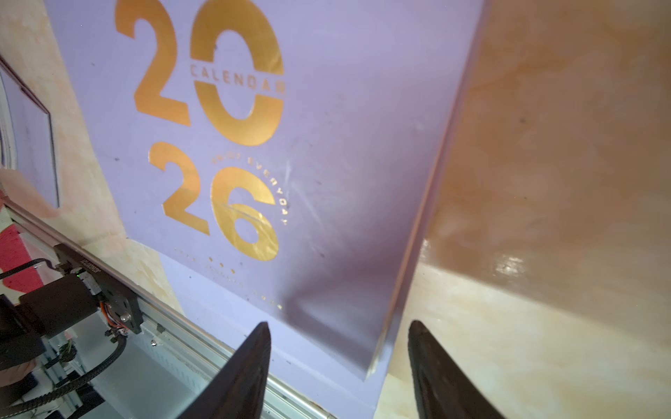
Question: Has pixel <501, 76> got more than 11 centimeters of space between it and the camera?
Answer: No

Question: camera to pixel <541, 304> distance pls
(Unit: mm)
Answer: 102

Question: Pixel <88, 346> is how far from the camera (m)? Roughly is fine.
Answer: 0.54

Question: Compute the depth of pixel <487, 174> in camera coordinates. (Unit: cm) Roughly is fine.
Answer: 9

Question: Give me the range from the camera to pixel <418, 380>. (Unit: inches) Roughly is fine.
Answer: 3

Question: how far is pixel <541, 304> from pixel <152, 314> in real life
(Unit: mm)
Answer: 400

